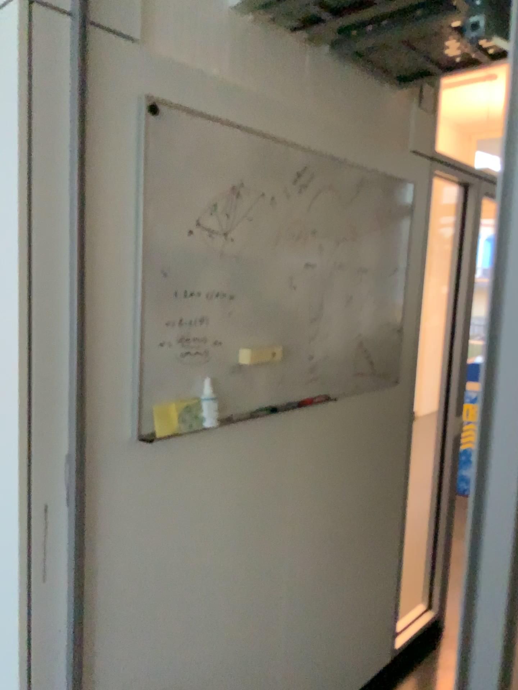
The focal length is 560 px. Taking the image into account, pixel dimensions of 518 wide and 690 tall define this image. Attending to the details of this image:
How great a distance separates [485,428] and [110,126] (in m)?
0.99

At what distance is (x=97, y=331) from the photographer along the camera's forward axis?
1.19 meters

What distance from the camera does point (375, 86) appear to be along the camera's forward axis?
1.90m

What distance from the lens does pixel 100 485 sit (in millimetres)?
1244

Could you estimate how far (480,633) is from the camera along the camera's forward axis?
502 mm

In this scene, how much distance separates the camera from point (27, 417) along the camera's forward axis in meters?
1.11

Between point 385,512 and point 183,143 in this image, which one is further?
point 385,512

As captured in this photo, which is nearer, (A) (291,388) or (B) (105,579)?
(B) (105,579)

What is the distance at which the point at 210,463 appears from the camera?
1494 millimetres

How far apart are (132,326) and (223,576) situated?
794 millimetres

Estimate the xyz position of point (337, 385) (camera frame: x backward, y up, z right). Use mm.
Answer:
(-1858, -158, 261)

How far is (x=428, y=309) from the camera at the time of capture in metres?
3.43

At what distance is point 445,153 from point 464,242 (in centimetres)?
42

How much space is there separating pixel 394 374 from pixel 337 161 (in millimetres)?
844

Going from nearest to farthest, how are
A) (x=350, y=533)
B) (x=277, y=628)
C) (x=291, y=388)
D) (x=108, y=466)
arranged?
(x=108, y=466) < (x=291, y=388) < (x=277, y=628) < (x=350, y=533)

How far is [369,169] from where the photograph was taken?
188 cm

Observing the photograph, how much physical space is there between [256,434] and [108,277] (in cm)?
66

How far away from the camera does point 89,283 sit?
116cm

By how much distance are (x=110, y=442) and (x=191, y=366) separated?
0.87ft

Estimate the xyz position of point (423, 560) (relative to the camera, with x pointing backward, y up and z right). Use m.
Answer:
(-2.72, -1.08, 0.80)

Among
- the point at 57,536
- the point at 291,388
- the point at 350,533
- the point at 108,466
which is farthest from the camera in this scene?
the point at 350,533

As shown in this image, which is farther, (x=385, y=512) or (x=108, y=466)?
(x=385, y=512)

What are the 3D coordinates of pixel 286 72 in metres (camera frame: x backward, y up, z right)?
(-1.56, 0.73, 0.08)
